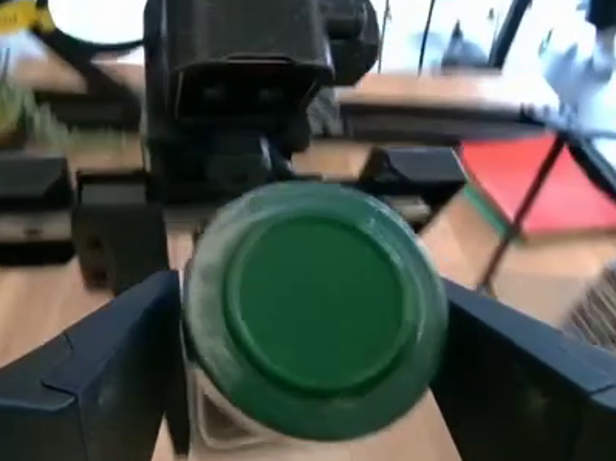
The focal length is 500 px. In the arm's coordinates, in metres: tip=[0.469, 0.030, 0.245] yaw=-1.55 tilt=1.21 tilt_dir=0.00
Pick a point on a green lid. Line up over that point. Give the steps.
Green lid: pixel (311, 303)
Going straight down, the gripper lands at: (297, 290)
Gap right in the image ≈ -0.001 m
Gap up in the image ≈ -0.021 m
Image right, in the arm's axes = (cos(yaw), sin(yaw)) = (cos(-1.55), sin(-1.55)) = (0.021, -1.000)
Image up, in the arm's axes = (-sin(yaw), cos(yaw)) = (1.000, 0.021)
Move = gap right × image right + gap up × image up = -0.001 × (0.021, -1.000) + (-0.021) × (1.000, 0.021) = (-0.021, 0.001) m
Goal = tip + move = (0.469, 0.030) + (-0.021, 0.001) = (0.448, 0.031) m
Distance to move = √((-0.021)² + 0.001²) = 0.021 m
Lined up before moving (within 0.02 m)? 0.021 ≥ 0.02, so no
